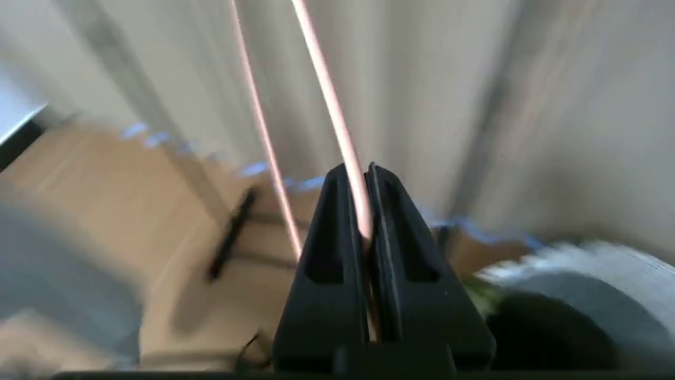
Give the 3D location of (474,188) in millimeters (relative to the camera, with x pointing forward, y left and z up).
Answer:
(1024, -413, 7)

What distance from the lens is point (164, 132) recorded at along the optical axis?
1.358m

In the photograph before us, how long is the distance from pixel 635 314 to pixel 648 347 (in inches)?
3.00

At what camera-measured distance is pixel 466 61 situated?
675 mm

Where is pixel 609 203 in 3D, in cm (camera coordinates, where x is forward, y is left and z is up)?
(88.7, -71.3, -3.2)

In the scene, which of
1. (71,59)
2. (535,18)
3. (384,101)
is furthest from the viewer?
(71,59)

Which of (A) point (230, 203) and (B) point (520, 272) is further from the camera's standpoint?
(A) point (230, 203)

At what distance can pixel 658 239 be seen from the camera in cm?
93.9

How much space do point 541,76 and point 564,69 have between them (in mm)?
39

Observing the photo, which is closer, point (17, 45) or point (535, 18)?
point (535, 18)

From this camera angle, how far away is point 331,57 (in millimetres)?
798

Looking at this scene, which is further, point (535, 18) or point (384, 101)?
point (384, 101)

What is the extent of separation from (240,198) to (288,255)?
0.330 m

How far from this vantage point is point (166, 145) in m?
1.502

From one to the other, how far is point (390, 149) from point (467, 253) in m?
0.457

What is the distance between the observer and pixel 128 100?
1.272m

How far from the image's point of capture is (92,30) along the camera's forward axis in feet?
3.105

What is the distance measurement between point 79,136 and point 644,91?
7.011 feet

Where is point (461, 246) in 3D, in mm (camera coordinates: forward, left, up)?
(1158, -424, -188)

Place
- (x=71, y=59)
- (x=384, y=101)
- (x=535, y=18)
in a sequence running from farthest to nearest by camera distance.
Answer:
(x=71, y=59), (x=384, y=101), (x=535, y=18)

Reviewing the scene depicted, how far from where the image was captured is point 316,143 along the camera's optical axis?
3.671 ft

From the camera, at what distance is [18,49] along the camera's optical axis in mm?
1153

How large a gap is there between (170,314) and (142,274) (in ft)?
0.666
